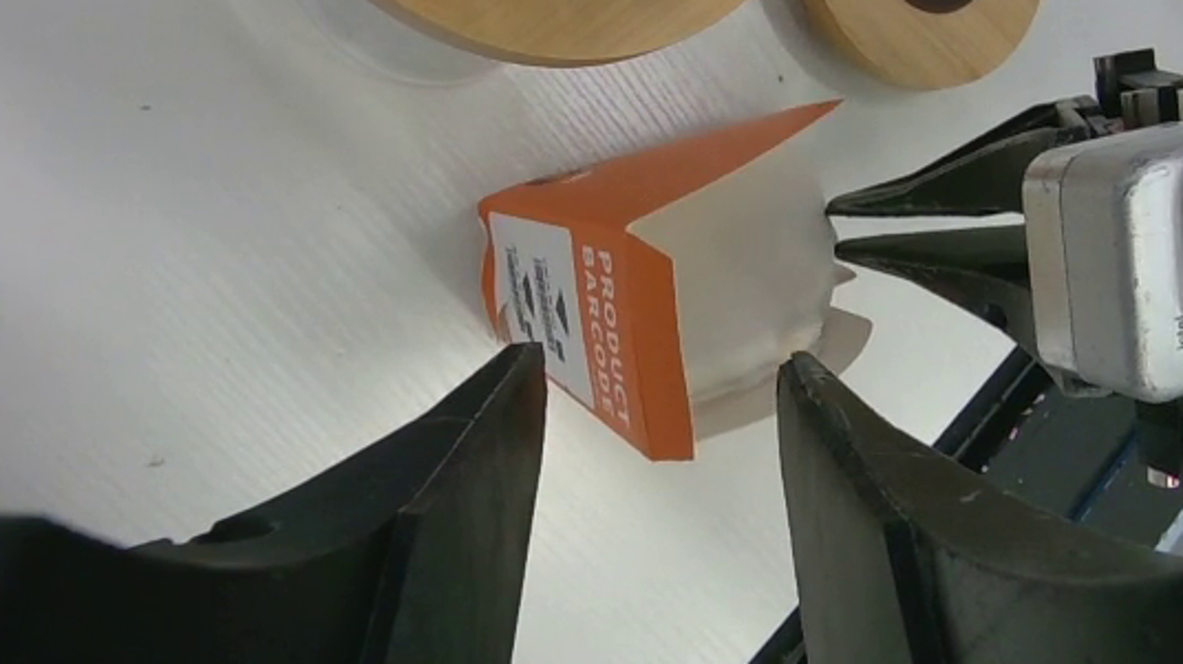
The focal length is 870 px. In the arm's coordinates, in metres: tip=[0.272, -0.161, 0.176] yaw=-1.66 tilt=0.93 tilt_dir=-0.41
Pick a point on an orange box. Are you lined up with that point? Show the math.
Orange box: at (574, 283)
Going straight down, the gripper lands at: (601, 357)
Error right in the image ≈ -0.001 m
Error up in the image ≈ 0.015 m
Image right, in the arm's axes = (cos(yaw), sin(yaw)) = (cos(-1.66), sin(-1.66)) = (-0.089, -0.996)
Image up, in the arm's axes = (-sin(yaw), cos(yaw)) = (0.996, -0.089)
Move = error right · image right + error up · image up = -0.001 · (-0.089, -0.996) + 0.015 · (0.996, -0.089) = (0.015, 0.000) m
Target = tip + move = (0.272, -0.161) + (0.015, 0.000) = (0.287, -0.161) m
Distance to move = √(0.015² + 0.000²) = 0.015 m
Lined up (within 0.02 m)? 0.015 < 0.02, so yes
